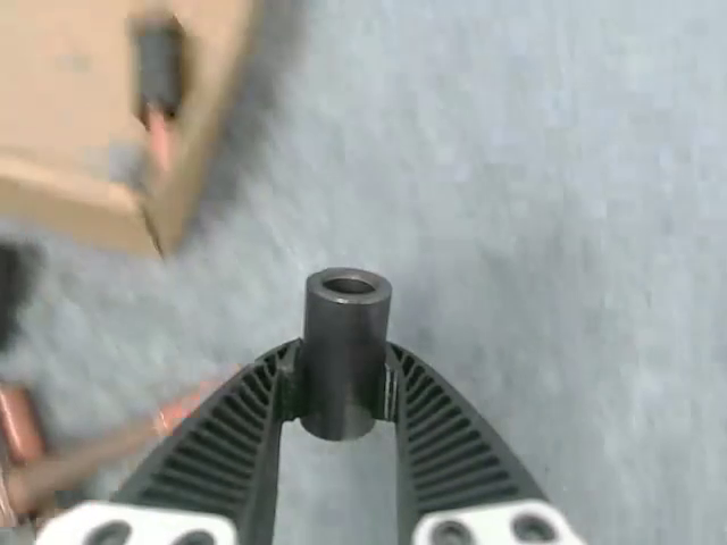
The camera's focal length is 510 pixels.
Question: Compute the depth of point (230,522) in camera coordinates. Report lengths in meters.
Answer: Somewhere near 0.074 m.

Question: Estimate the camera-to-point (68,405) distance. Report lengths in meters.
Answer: Roughly 0.160 m.

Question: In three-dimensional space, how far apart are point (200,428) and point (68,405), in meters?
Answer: Looks like 0.093 m.

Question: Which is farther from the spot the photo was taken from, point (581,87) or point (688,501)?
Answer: Point (581,87) is more distant.

